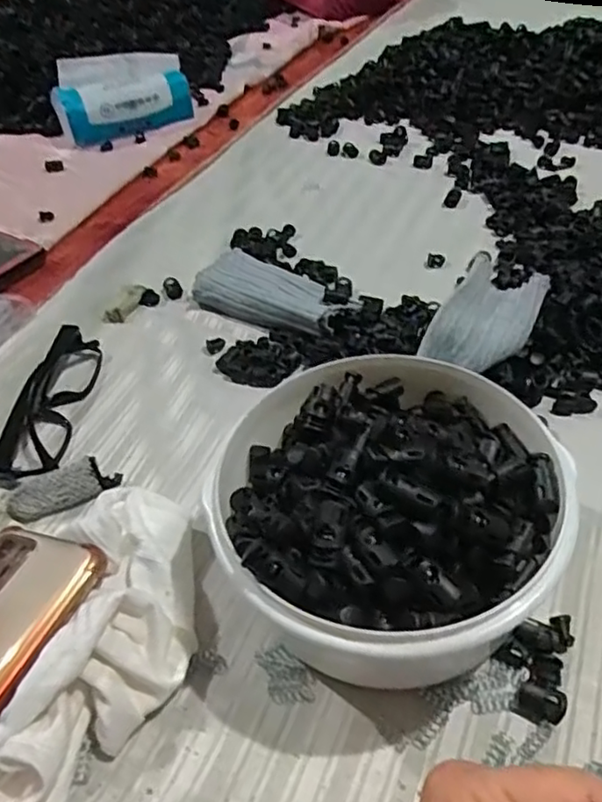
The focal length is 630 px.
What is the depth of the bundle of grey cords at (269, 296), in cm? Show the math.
Edges: (195, 277), (319, 331)
Physical size ≈ 10.4 cm
Apparent size = √((319 - 195)² + (331 - 277)²) = 135 px
Distance = focal length × physical size / apparent size = 630 × 10.4 / 135 = 48.5 cm
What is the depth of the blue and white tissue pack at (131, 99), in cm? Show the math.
Edges: (51, 104), (190, 91)
Physical size ≈ 17.7 cm
Apparent size = √((190 - 51)² + (104 - 91)²) = 140 px
Distance = focal length × physical size / apparent size = 630 × 17.7 / 140 = 79.7 cm
